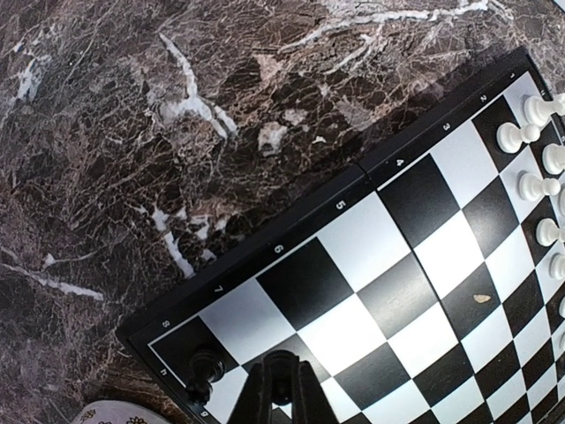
How far does the spot at (252,78) sit from the spot at (287,188)?
[A] 5.6 cm
[B] 2.6 cm
[A]
Let me know the depth of the spot at (287,188).
[A] 14.0 cm
[B] 6.6 cm
[A]
For this image, determine the depth of the spot at (104,124).
[A] 7.4 cm
[B] 13.6 cm
[C] 4.0 cm
[D] 25.2 cm
[B]
Where along the depth axis is the spot at (40,73), counting from the camera?
[A] 20.5 cm
[B] 13.3 cm
[C] 48.9 cm
[D] 31.7 cm
[B]
Tell me the distance from the camera to the spot at (111,219).
[A] 14.0 cm
[B] 7.4 cm
[C] 3.9 cm
[D] 26.5 cm
[A]
Give an estimate of the distance between the spot at (104,124) and the spot at (111,219).
[A] 5.0 cm
[B] 3.5 cm
[A]
how far away is the spot at (252,78) from the camera in this shot
[A] 6.8 cm
[B] 13.6 cm
[B]
How far away does the spot at (299,325) sit from the point where this was shot?
[A] 12.9 cm
[B] 8.3 cm
[C] 5.3 cm
[A]
